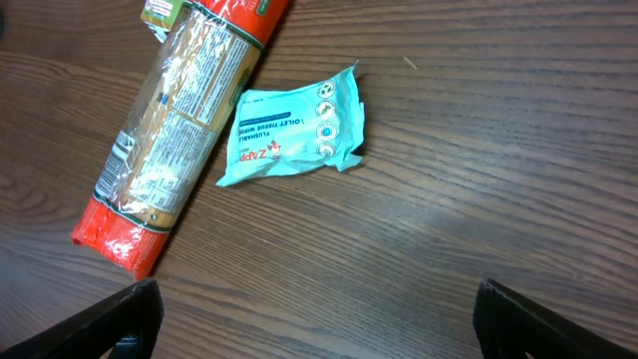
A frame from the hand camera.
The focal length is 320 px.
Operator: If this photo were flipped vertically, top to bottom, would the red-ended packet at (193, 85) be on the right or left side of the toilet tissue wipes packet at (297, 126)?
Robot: Left
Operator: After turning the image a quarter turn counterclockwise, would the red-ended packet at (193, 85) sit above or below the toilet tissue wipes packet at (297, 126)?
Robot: Below
